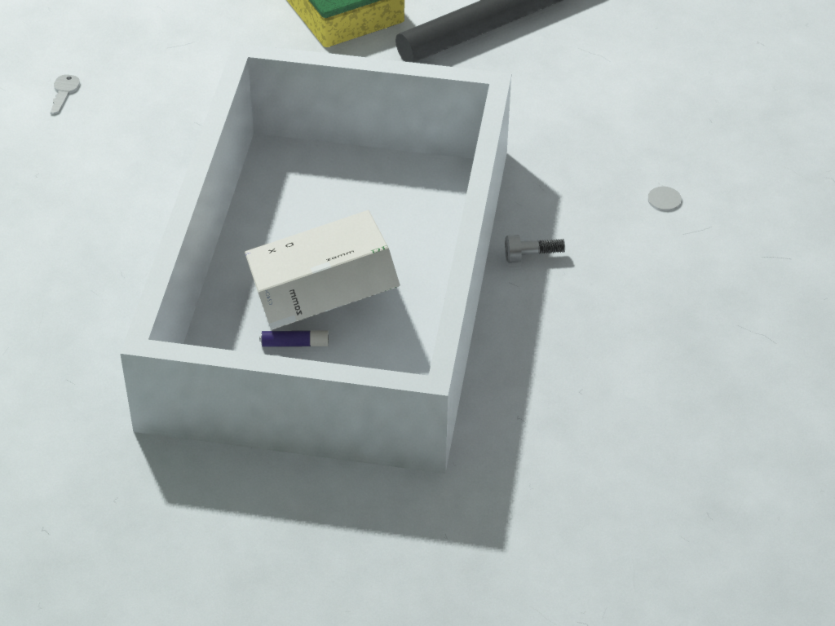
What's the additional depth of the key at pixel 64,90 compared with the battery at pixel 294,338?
0.6 feet
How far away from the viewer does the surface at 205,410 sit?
3.7 feet
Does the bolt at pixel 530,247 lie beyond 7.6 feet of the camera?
no
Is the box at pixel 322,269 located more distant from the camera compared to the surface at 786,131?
no
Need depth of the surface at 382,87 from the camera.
4.2 feet
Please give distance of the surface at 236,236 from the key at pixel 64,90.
0.7 feet
